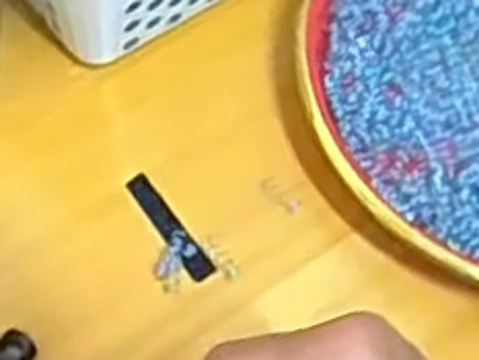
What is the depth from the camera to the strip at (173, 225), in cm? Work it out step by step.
Edges: (130, 179), (208, 278)
Physical size across the view ≈ 5.2 cm
Size in pixels = sqrt((208 - 130)^2 + (278 - 179)^2) = 126 px
Focal length ≈ 1160 px
Distance from the camera = focal length * physical size / size in pixels = 1160 * 5.2 / 126 = 47.9 cm
